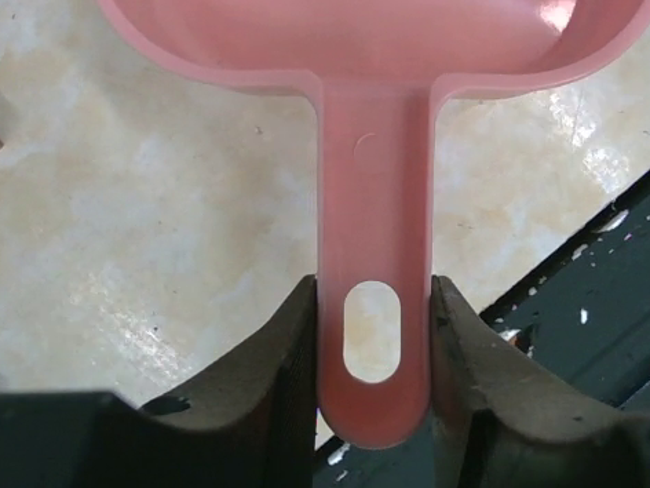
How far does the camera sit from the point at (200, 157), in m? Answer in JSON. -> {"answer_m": 0.217}
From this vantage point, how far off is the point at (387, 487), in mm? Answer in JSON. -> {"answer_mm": 243}
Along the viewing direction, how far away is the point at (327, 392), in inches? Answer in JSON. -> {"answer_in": 5.2}
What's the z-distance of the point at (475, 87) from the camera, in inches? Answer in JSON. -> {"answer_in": 4.7}
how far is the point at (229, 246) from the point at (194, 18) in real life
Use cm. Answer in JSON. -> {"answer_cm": 9.4}
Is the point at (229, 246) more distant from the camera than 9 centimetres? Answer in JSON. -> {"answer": true}
